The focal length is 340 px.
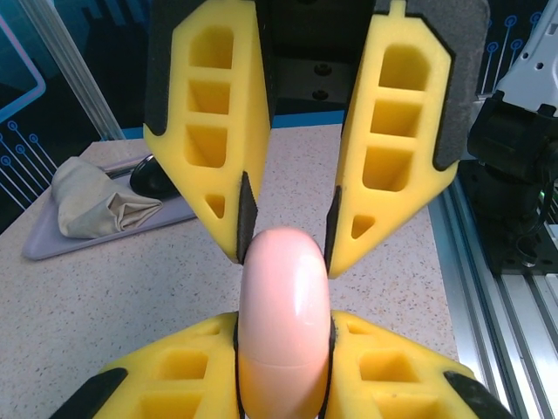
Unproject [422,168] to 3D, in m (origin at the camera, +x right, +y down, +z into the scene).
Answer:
(0.033, -0.009, 0.078)

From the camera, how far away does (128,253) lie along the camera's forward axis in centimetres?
49.6

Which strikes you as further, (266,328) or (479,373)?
(479,373)

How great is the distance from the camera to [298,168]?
573mm

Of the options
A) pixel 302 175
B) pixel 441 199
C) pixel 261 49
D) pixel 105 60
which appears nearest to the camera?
pixel 261 49

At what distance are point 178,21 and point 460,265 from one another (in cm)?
40.8

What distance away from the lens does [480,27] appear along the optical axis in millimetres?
74

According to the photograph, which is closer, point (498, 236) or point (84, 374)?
point (84, 374)

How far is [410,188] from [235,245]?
43 millimetres

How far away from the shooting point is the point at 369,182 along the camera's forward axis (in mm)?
96

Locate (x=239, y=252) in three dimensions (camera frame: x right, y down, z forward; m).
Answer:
(-0.010, 0.011, 0.083)

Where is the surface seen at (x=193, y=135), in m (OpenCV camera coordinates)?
(-0.022, -0.019, 0.086)

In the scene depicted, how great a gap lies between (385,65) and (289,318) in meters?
0.064

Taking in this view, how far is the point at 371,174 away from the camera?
0.298 feet

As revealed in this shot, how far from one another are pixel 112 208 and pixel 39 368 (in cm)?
22.2

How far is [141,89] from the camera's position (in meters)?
0.759

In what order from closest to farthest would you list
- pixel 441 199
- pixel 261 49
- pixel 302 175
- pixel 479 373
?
pixel 261 49 → pixel 479 373 → pixel 441 199 → pixel 302 175

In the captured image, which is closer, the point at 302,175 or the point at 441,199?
the point at 441,199

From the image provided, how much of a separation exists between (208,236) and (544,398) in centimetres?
40.4

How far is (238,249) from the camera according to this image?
8.2 centimetres

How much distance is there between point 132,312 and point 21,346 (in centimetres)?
13.8

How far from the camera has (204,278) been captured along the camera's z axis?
1.436 ft

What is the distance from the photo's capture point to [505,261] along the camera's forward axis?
371 millimetres
